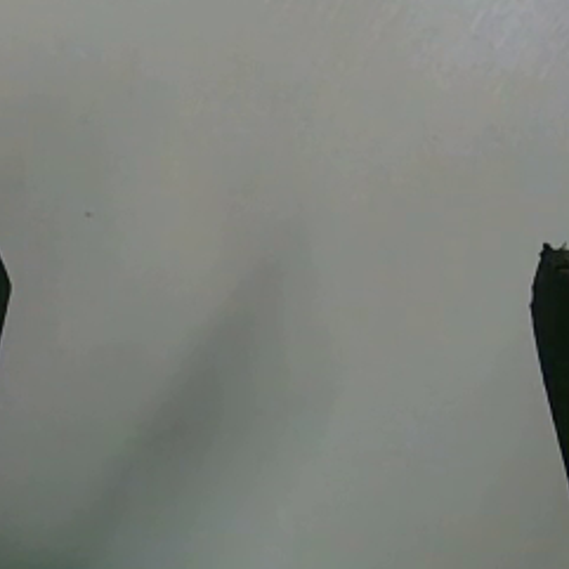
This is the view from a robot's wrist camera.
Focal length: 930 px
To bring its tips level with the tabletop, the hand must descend 14 centimeters.
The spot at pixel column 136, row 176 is 0 centimeters above the tabletop.
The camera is 28 centimeters above the tabletop.
